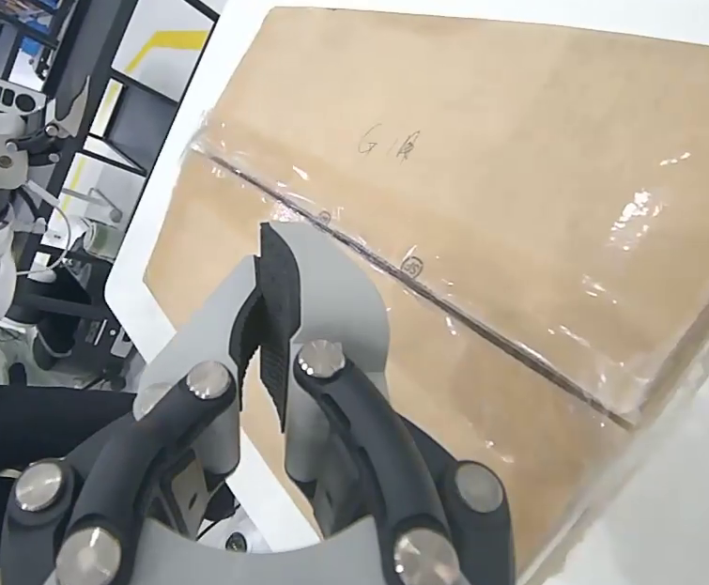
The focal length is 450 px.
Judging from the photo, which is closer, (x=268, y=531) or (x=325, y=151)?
(x=325, y=151)

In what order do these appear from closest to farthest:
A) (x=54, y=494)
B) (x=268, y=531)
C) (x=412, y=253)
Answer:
1. (x=54, y=494)
2. (x=412, y=253)
3. (x=268, y=531)

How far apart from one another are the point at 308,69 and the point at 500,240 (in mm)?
169

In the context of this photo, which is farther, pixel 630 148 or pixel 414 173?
pixel 414 173

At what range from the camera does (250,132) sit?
0.294 m

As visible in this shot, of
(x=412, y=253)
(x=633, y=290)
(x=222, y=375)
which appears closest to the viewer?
(x=222, y=375)

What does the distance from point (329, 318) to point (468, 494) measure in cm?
3.9

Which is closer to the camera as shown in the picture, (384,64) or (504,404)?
(504,404)

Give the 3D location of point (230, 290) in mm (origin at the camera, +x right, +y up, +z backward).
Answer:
(-30, -2, -109)

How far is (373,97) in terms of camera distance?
0.767 ft

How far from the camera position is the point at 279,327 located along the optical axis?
0.352 ft

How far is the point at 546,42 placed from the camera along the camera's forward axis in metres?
0.184

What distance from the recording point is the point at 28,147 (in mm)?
304

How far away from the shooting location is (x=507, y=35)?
7.68 inches

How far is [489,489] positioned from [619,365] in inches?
3.97

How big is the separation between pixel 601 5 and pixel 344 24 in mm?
209

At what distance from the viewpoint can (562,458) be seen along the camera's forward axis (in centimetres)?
15.8

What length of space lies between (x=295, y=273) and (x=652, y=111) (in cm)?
14.0

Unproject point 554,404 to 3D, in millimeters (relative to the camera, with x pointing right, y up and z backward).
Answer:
(63, -37, -162)

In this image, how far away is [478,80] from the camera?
0.653 feet

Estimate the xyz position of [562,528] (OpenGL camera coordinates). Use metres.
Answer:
(0.062, -0.072, -0.156)

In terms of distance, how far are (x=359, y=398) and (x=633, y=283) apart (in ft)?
0.383

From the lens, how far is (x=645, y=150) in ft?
0.518
